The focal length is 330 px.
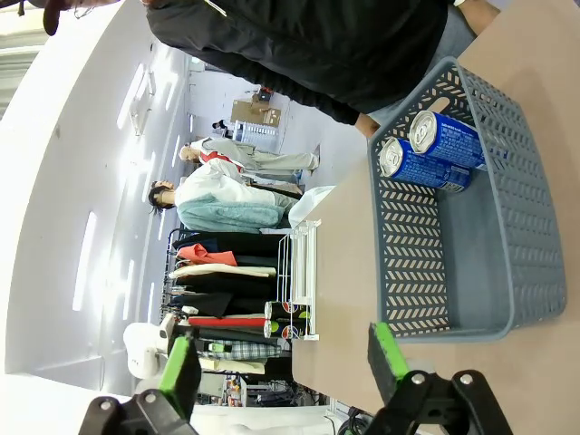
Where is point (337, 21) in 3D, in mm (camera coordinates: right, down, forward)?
(104, -409, 562)

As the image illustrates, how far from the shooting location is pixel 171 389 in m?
0.098

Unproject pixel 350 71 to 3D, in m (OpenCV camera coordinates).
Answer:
(0.138, -0.332, 0.639)

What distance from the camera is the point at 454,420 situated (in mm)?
84

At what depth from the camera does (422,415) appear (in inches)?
3.40

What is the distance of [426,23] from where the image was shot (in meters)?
0.558

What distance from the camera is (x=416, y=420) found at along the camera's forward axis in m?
0.081

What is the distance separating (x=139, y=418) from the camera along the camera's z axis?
0.081m

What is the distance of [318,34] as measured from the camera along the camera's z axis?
1.913 ft

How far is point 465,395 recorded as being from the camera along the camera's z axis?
0.080m

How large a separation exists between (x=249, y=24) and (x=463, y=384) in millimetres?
679

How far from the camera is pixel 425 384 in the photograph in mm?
90

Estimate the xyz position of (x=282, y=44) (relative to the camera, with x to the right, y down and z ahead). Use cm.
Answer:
(-0.6, -36.9, 59.8)
